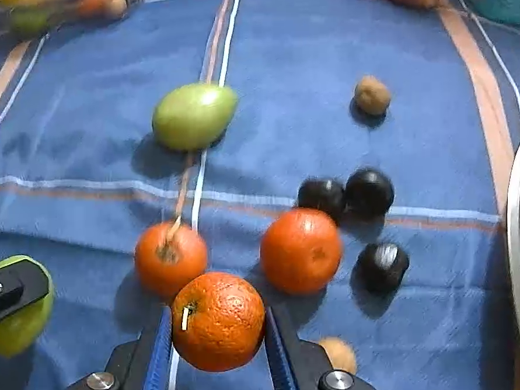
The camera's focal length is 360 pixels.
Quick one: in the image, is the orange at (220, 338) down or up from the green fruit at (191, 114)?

Down.

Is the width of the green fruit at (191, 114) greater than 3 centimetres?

Yes.

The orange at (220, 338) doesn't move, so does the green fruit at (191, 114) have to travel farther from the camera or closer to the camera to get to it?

Closer.

